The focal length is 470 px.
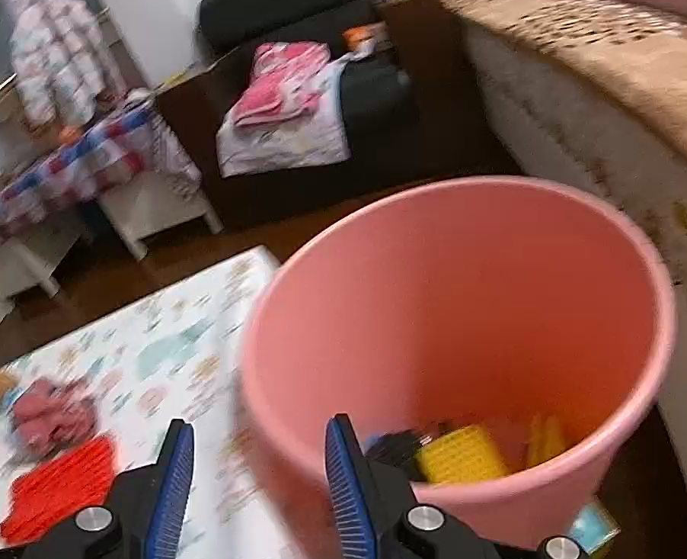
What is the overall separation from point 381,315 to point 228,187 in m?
1.23

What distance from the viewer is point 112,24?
1699 mm

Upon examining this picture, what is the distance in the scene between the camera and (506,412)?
0.39m

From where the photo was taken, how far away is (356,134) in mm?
1308

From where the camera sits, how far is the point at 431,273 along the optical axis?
0.33 metres

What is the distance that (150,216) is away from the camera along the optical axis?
1621 mm

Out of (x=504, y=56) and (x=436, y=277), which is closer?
(x=436, y=277)

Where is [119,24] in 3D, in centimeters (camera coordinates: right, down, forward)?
(-91.2, -113.4, 165.4)

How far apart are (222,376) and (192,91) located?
47.97 inches

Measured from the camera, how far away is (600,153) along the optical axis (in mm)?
591

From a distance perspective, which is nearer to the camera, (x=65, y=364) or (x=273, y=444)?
(x=273, y=444)

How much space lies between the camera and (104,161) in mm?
1407

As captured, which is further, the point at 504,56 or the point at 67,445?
the point at 504,56

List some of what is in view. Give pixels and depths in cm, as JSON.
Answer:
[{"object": "pink bucket", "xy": [455, 235], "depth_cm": 32.0}]

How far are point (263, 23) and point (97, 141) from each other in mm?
760

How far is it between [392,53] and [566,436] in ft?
4.24

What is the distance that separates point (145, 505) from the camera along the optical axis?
7.5 centimetres

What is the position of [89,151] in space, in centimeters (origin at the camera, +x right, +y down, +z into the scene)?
(-84.0, -45.2, 138.4)
